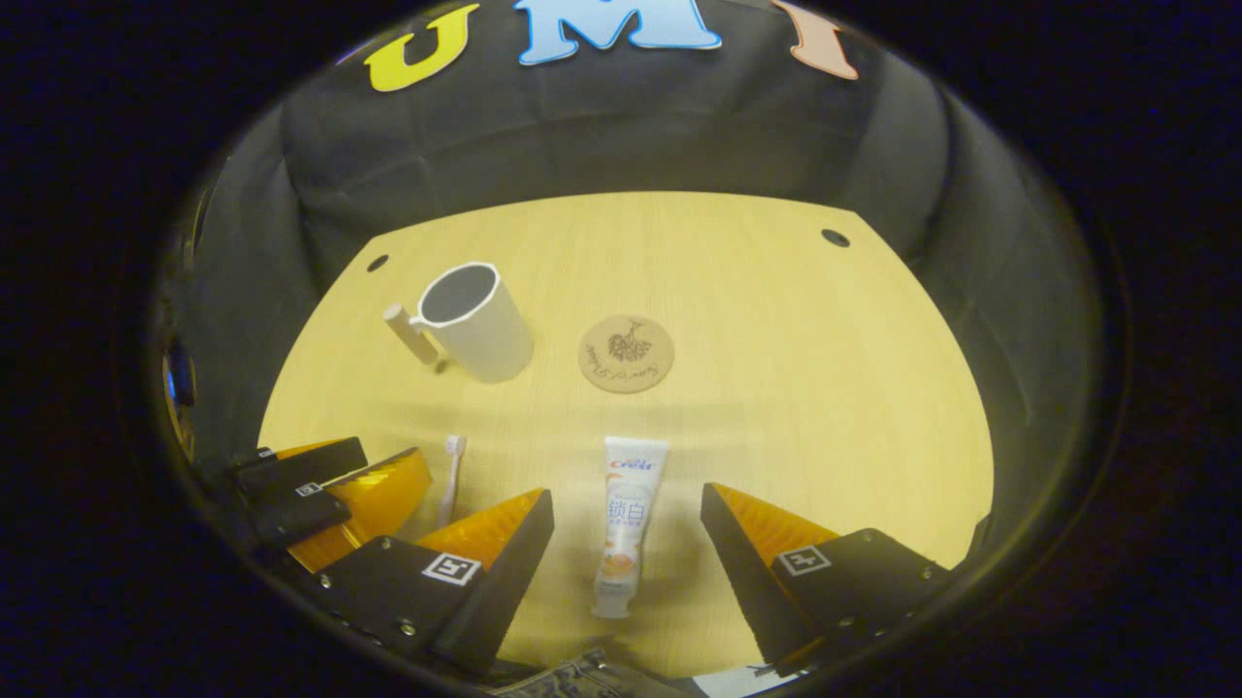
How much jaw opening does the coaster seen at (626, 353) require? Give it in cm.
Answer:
9.0
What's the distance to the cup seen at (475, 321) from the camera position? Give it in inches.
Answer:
8.4
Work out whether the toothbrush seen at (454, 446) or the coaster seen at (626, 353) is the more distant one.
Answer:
coaster
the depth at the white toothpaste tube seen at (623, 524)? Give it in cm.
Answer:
18.0
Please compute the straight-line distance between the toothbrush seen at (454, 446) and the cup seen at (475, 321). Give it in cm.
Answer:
12.8
